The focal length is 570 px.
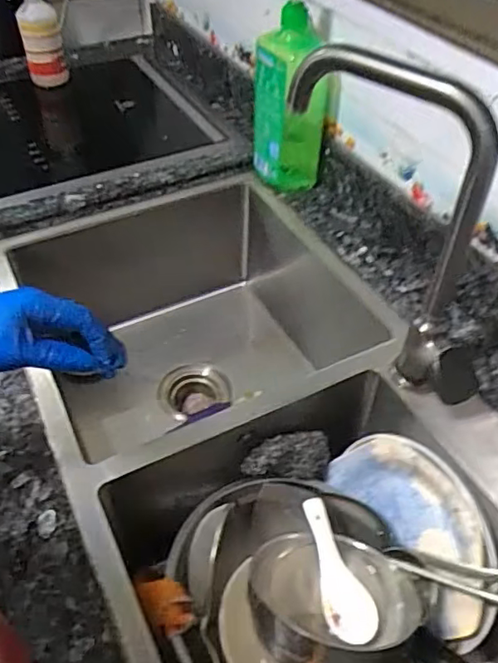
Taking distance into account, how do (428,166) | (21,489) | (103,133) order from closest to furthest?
(21,489) < (428,166) < (103,133)

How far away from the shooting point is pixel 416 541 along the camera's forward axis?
58.9 cm

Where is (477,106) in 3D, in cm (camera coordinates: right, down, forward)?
(17.3, -17.1, 43.8)

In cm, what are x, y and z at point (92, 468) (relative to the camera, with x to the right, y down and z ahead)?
(-14.9, 13.1, 54.6)

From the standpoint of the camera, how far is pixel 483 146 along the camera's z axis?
457 millimetres

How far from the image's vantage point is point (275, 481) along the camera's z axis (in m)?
0.631

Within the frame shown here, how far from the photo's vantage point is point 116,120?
3.470 ft

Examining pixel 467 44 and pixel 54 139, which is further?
pixel 54 139

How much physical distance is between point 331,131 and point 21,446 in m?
0.588

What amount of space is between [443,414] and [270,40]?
0.512 metres

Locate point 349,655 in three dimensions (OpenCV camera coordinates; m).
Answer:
(0.076, 0.248, 0.441)

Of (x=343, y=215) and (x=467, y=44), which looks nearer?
(x=467, y=44)

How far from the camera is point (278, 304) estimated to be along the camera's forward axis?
3.336ft

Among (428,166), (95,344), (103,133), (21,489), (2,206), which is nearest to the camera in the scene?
(95,344)

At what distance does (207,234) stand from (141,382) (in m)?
0.257

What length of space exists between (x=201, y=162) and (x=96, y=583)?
0.630 meters

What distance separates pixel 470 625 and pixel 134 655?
1.007 feet

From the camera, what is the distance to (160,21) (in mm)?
1182

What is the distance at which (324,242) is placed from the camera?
787 millimetres

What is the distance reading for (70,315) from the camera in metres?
0.420

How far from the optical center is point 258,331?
0.938 metres

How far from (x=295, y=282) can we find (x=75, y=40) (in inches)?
29.47

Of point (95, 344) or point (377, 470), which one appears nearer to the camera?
point (95, 344)
